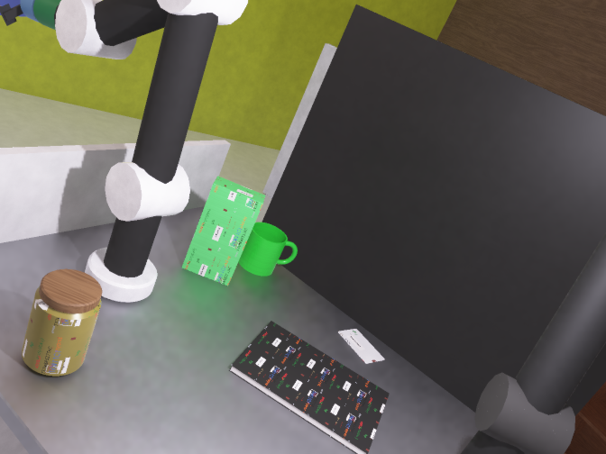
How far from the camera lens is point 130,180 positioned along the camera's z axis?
30.78 inches

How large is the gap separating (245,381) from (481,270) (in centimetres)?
69.6

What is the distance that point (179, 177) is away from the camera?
83.3cm

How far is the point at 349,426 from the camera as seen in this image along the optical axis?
82.0 centimetres

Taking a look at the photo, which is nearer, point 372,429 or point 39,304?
point 39,304

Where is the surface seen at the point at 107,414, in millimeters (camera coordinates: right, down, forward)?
(-245, 236, 670)

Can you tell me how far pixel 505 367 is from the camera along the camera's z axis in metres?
1.301

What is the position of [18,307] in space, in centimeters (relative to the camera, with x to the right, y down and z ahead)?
(-40.8, 11.6, 75.9)

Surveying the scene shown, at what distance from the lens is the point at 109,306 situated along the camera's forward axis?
84.2 cm

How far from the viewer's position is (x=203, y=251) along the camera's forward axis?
100.2 cm

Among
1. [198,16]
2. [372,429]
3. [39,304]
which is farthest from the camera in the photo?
[372,429]

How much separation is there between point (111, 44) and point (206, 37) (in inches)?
8.42

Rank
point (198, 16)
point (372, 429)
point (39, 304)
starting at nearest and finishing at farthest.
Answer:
point (39, 304)
point (198, 16)
point (372, 429)

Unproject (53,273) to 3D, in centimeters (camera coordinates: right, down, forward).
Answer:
(-31.4, 5.8, 66.8)

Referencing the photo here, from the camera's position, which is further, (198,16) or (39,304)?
(198,16)

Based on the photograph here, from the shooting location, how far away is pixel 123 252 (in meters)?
0.843

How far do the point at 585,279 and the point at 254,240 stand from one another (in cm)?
59.8

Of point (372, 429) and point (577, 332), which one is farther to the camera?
point (372, 429)

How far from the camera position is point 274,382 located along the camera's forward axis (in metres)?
0.834

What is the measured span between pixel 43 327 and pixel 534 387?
1.964 feet

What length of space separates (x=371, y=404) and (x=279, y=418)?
175 millimetres

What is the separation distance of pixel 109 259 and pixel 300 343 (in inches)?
13.86

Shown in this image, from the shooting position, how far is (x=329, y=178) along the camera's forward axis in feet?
4.811
